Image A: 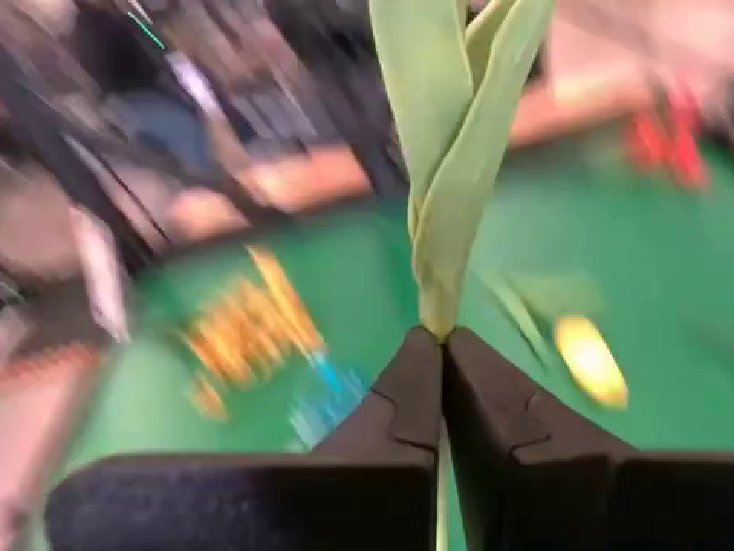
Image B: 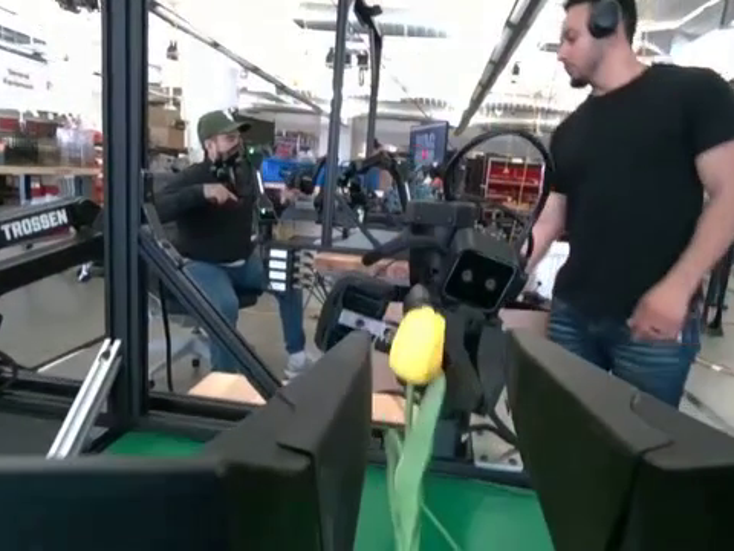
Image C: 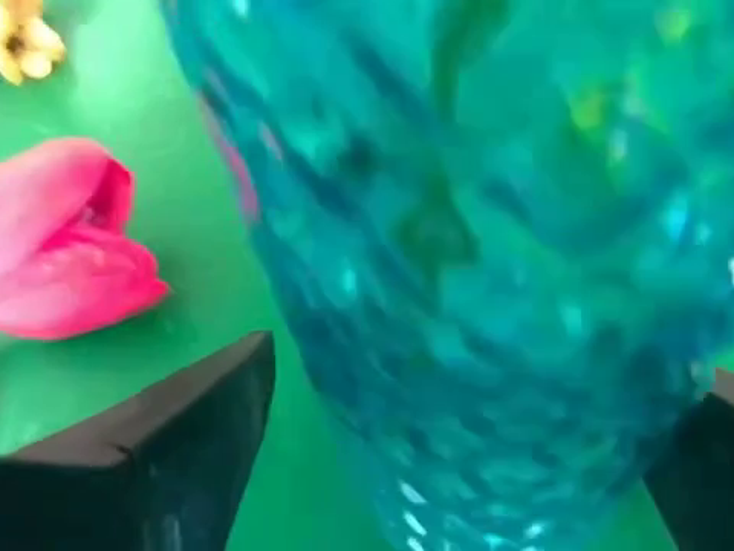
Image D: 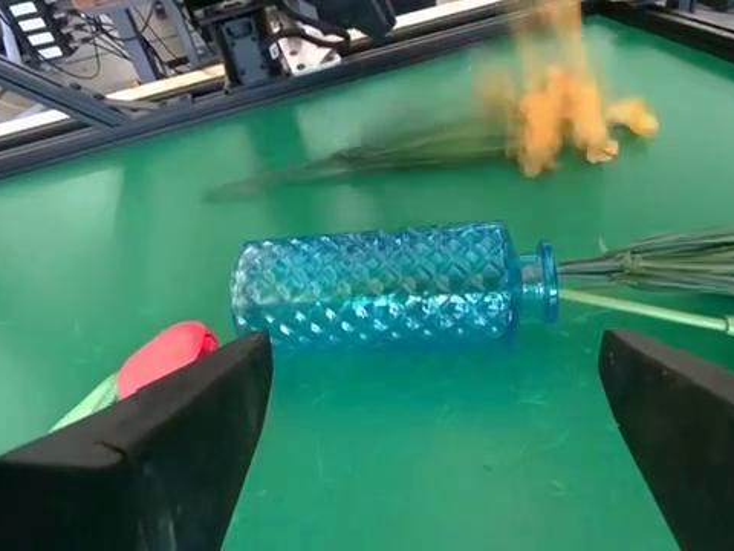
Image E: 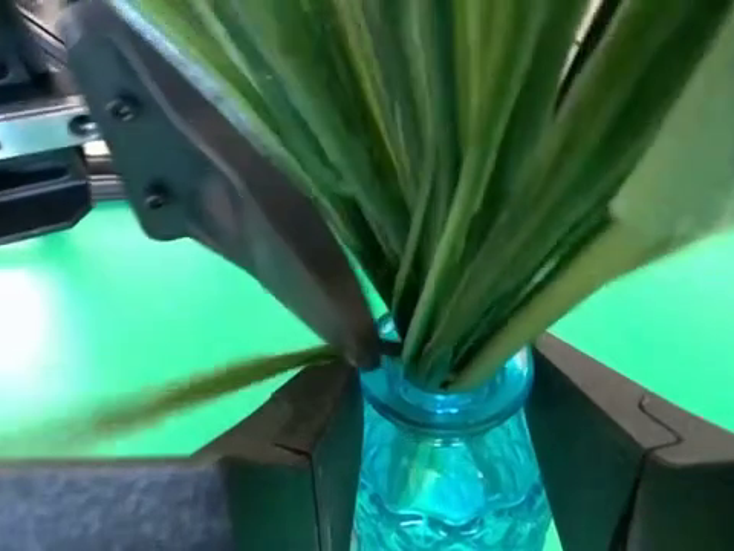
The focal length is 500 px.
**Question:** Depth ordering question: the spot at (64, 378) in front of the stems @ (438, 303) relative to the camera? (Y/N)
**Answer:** N

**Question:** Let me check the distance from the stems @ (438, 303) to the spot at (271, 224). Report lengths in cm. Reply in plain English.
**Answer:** My estimate is 4.1 centimeters.

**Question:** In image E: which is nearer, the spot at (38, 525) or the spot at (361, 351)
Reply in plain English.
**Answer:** Looks like the spot at (38, 525).

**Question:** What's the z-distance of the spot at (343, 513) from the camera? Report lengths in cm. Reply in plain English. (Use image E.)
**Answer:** 8.0 centimeters.

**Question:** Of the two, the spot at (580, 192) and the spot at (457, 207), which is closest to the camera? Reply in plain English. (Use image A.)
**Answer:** The nearer one is the spot at (457, 207).

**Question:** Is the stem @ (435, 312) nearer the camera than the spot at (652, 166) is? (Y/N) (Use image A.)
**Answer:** Y

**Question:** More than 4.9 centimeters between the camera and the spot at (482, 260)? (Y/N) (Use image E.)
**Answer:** Y

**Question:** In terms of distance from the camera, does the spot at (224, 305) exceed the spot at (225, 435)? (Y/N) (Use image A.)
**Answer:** Y

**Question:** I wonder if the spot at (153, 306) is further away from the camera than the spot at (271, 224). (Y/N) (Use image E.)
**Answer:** Y

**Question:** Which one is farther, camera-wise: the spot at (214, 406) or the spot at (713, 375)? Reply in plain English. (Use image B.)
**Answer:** The spot at (713, 375) is farther.

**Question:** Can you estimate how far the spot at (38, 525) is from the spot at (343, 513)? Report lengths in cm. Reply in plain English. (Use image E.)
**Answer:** It's about 5.3 centimeters.

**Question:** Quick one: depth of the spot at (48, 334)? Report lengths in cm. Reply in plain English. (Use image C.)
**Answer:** The camera is 12.0 centimeters from the spot at (48, 334).

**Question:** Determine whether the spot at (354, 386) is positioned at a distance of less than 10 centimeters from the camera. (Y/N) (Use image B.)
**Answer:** Y

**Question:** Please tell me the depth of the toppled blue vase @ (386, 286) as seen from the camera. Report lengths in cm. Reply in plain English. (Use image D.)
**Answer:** 20.6 centimeters, roughly.

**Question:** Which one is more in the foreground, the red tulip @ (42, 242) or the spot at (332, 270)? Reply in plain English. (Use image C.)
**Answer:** The closer one is the spot at (332, 270).

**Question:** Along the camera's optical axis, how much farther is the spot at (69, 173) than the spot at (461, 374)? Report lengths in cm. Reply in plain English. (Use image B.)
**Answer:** Looks like 356.5 centimeters.

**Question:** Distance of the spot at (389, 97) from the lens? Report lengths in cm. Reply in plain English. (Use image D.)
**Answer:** Approximately 45.9 centimeters.

